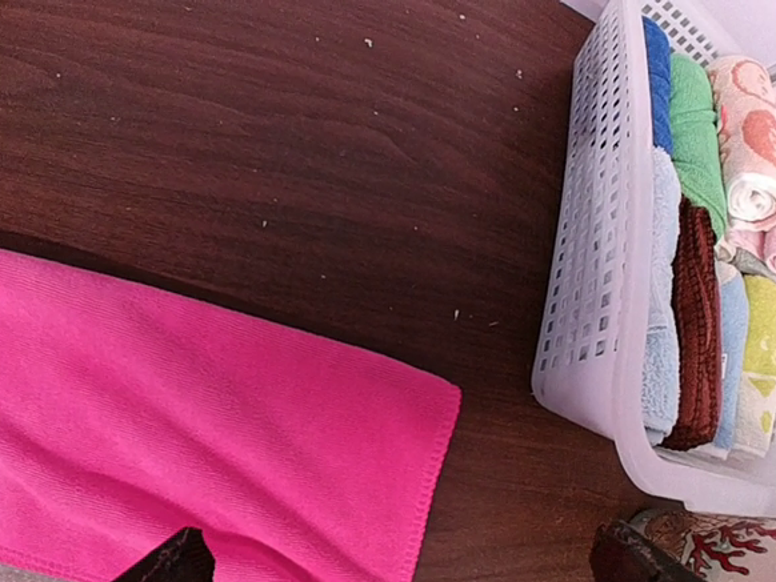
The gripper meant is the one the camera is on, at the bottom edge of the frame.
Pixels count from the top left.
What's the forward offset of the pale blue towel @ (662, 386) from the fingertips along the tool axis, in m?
Ignoring sideways offset, the pale blue towel @ (662, 386) is ahead of the fingertips along the tool axis by 0.081m.
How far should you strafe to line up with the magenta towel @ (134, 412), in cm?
The horizontal offset in the image from the tool tip to the magenta towel @ (134, 412) is 11.1cm left.
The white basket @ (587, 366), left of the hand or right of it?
For alignment with the white basket @ (587, 366), the direction of travel is right.
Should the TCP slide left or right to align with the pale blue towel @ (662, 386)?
Measured against the claw, the pale blue towel @ (662, 386) lies right.
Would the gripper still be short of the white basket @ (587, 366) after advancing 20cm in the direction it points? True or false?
False
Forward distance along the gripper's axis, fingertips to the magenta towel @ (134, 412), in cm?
The fingertips would draw level with the magenta towel @ (134, 412) after a forward move of 7.0cm.
